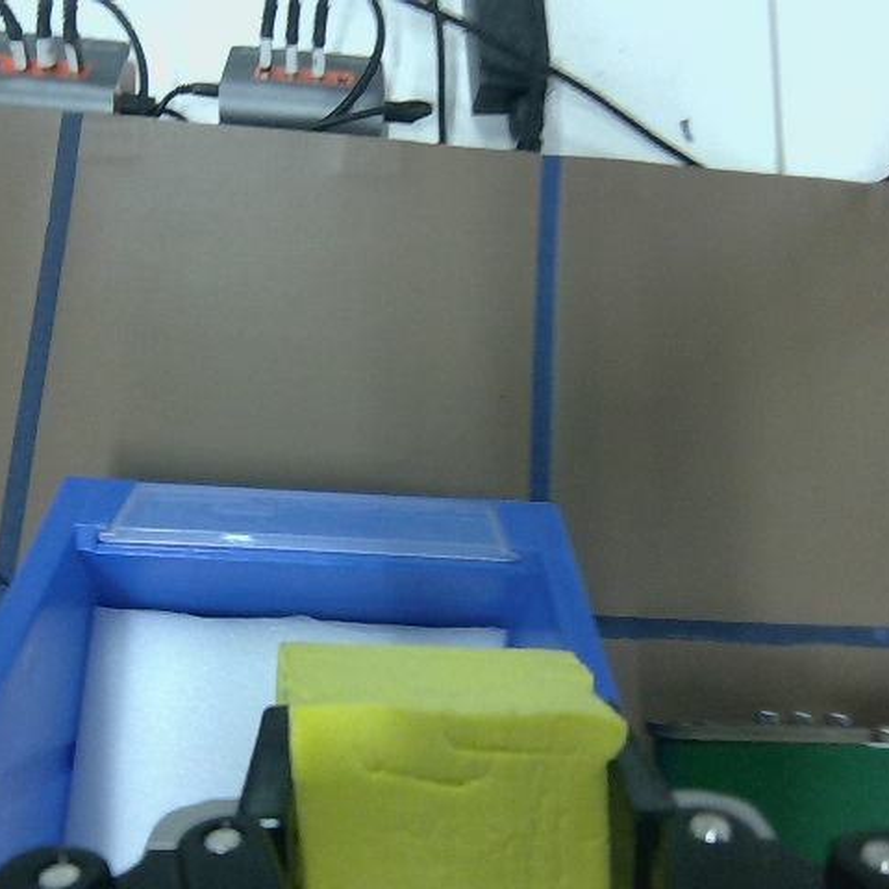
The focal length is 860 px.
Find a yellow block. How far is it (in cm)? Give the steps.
Position in the image: (450, 763)
Opposite edges: (293, 765), (604, 765)
Size in pixels = 604 - 293 = 311 px
Real size ≈ 4.8 cm
Depth = focal length * real size / size in pixels = 860 * 4.8 / 311 = 13.3 cm
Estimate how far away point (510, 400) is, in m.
0.43
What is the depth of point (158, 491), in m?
0.37
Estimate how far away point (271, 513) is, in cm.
36.0
